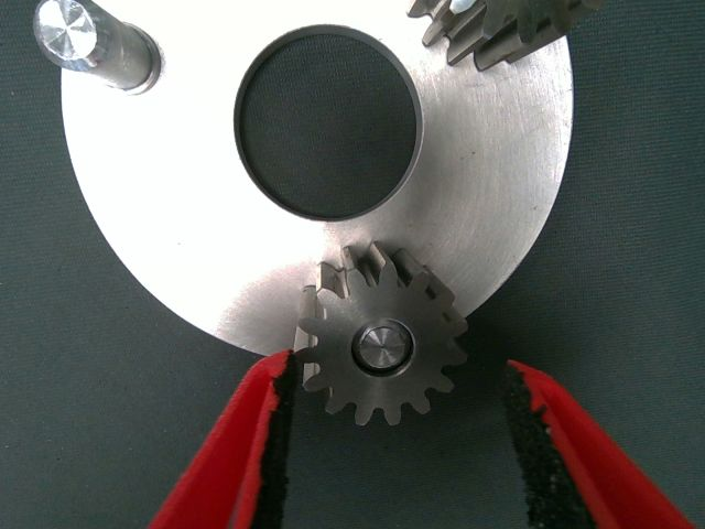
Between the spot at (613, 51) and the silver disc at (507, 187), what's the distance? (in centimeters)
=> Close to 4.8 centimeters.
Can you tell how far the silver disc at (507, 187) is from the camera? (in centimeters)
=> It's 11.7 centimeters away.
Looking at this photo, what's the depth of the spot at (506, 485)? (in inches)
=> Somewhere near 6.0 inches.
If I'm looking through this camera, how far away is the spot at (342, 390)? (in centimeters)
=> The depth is 9.8 centimeters.
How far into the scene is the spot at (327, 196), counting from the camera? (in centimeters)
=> The spot at (327, 196) sits about 11.9 centimeters away.
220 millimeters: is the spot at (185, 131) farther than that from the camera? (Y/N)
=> N
